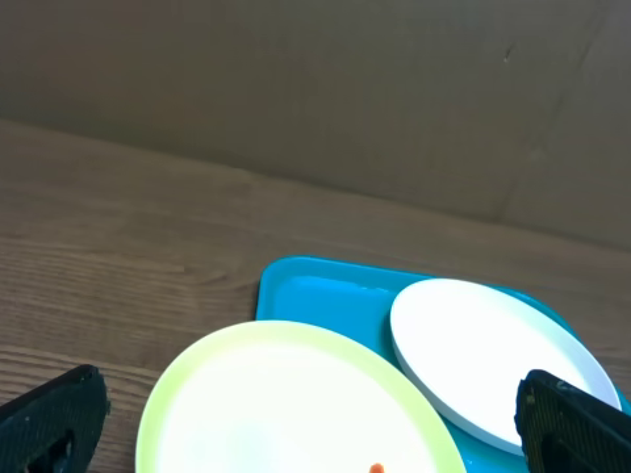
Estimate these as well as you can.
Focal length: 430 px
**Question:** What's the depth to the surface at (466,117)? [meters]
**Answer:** 0.569 m from the camera.

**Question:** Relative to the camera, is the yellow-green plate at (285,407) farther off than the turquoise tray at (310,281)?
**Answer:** nope

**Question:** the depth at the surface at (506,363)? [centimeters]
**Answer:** 36.8 cm.

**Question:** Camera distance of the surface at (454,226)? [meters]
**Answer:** The depth is 0.600 m.

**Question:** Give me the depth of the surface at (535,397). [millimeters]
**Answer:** 89 mm.

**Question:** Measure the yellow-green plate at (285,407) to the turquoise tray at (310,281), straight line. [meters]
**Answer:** 0.157 m

